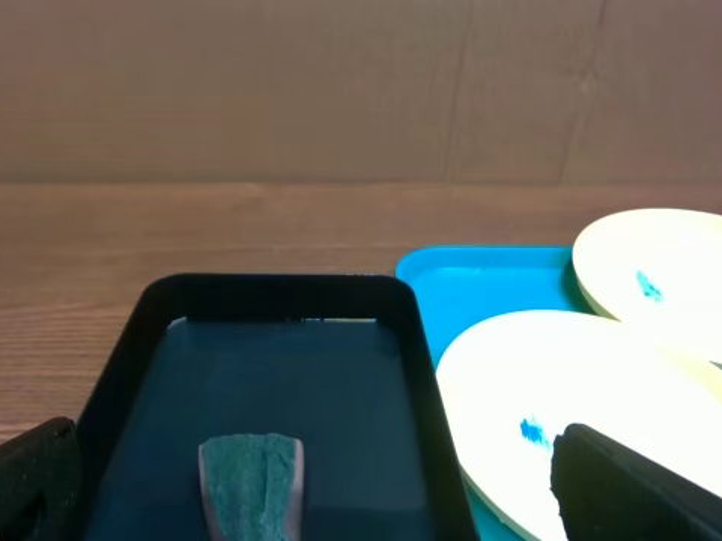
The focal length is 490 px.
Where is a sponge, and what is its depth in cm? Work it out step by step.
Position in the image: (248, 463)
Endpoints: (202, 487), (301, 487)
Span in pixels = 301 − 202 = 99 px
Real span ≈ 4.7 cm
Distance = focal length × real span / span in pixels = 490 × 4.7 / 99 = 23.3 cm
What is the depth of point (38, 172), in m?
0.615
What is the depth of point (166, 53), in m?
0.541
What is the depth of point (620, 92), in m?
0.555
